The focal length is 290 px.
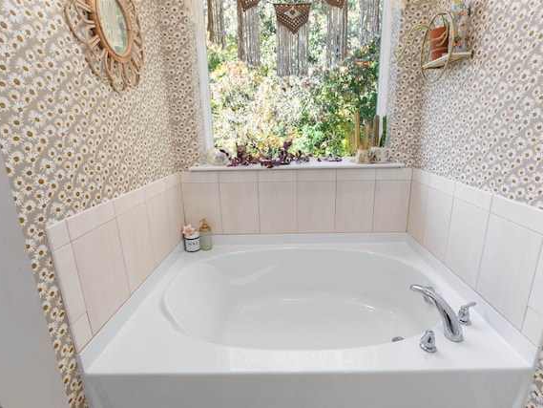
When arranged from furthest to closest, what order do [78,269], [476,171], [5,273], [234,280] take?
[234,280] > [476,171] > [78,269] > [5,273]

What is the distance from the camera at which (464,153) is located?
1.24 meters

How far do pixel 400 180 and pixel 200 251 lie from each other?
133 centimetres

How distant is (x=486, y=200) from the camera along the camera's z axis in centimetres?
110

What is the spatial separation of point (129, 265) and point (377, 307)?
1.42 metres

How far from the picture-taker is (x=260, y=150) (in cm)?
196

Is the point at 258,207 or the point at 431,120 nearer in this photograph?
the point at 431,120

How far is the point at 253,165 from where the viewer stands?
5.98 feet

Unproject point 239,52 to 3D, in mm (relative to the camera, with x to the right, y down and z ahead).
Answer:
(-191, -904, 1745)

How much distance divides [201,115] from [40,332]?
138 centimetres

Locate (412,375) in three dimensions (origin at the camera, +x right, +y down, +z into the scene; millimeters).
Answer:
(458, 556, 927)

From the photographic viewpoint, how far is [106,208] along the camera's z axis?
3.60 ft

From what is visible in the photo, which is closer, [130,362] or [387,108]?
[130,362]

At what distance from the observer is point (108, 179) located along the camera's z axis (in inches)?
44.4

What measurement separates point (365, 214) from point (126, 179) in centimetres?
136

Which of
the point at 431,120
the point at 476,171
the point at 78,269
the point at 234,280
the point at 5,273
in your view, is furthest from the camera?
the point at 234,280

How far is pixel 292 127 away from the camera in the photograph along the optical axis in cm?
195

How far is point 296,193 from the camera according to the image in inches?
71.9

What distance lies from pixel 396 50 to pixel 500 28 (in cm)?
67

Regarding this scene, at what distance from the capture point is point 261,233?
1924mm

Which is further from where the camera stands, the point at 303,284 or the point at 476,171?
the point at 303,284

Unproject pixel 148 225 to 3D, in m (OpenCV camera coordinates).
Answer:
(-0.59, 0.11, 1.44)

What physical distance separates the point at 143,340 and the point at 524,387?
52.0 inches
